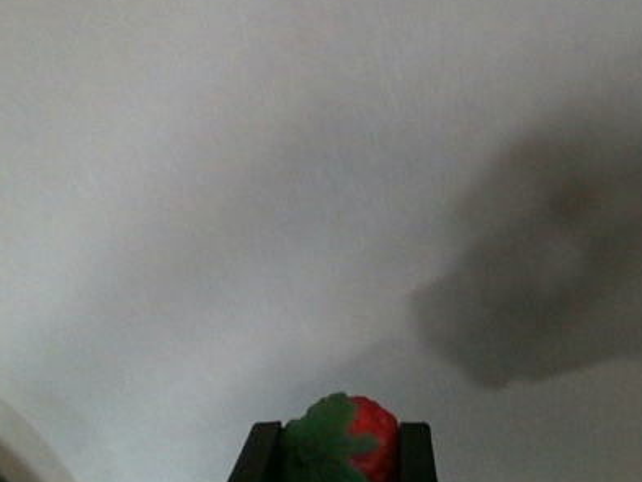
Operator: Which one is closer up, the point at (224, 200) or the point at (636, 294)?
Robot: Looks like the point at (636, 294).
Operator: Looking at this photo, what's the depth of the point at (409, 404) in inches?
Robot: 8.1 inches.
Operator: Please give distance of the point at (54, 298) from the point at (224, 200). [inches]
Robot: 4.2 inches
